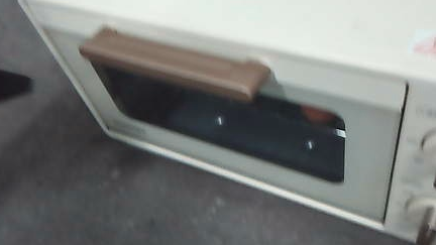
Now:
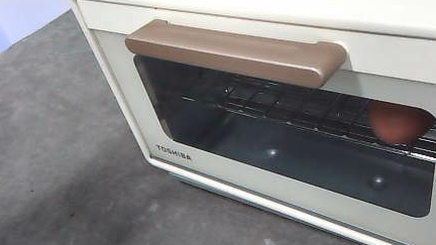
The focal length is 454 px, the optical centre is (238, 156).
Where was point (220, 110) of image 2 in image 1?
hidden
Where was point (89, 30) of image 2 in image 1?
[42, 28]
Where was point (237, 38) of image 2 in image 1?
[180, 52]
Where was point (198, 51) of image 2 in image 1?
[146, 65]
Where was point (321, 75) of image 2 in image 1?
[249, 94]
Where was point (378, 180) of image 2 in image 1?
[309, 145]
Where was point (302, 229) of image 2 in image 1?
[247, 188]
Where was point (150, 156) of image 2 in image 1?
[108, 129]
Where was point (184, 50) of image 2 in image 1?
[134, 63]
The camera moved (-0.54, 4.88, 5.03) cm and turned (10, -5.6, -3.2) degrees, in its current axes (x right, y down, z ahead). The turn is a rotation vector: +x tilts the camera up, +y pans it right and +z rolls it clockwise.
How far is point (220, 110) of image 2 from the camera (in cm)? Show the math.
Match in image 1: hidden, so can't triangulate
Depth ~ 47.6 cm
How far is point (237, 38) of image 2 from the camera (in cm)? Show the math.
Match in image 1: (180, 52)
Lens distortion: small
Without the rotation = (180, 52) rotated by (-10, 5.6, 3.2) degrees = (229, 132)
Disparity in y = 132 - 38 = 94 px
Pixels from centre = 132 - 156 = -24 px
Depth = (focal length * move down - pixels from centre * move ahead) / disparity = (454 * 4.88 - (-24) * 5.03) / 94 = (2215.52 - (-120.72)) / 94 = 2336.24 / 94 = 24.9 cm
